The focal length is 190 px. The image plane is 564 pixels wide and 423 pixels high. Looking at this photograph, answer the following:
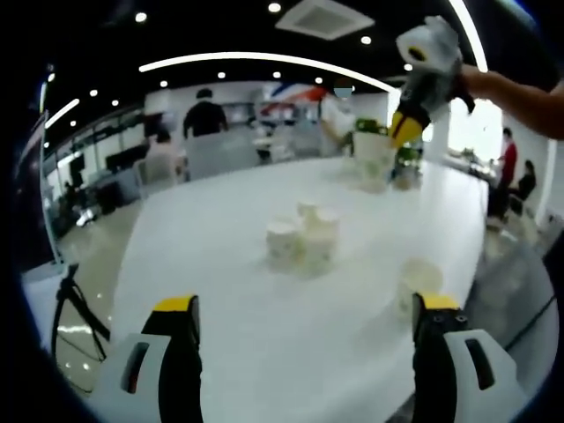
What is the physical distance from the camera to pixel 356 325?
0.795ft

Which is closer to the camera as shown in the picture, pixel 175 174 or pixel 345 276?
pixel 345 276

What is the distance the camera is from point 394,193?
738 millimetres

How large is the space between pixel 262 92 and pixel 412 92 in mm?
5450

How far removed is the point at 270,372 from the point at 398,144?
0.347 m

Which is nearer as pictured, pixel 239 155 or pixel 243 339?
pixel 243 339

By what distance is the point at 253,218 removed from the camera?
553 millimetres

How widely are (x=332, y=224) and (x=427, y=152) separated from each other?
5.608 meters

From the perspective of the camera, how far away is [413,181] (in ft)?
2.590

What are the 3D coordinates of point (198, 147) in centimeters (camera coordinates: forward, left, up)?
(94.6, 60.2, 41.1)

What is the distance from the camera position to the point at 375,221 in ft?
1.717

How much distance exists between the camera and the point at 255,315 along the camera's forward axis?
0.862ft

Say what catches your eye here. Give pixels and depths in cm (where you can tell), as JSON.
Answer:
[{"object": "white table", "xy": [203, 264], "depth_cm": 36.2}, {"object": "tripod", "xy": [67, 288]}, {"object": "green plant", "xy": [400, 158], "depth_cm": 75.3}]

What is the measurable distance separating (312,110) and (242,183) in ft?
16.427

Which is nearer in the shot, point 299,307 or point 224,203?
point 299,307

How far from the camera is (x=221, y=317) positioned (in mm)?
253

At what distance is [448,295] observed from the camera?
257 mm

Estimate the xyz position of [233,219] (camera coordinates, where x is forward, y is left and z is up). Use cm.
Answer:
(54.1, 19.8, -0.9)
